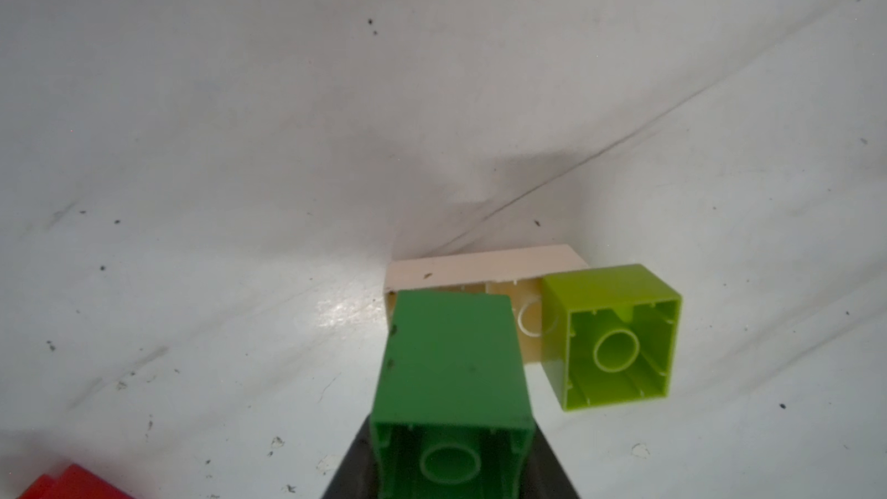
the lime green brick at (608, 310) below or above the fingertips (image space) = above
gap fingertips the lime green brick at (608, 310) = 2.1 inches
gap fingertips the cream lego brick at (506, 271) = 1.8 inches
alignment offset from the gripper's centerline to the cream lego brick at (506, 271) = right 0.7 inches and up 0.9 inches
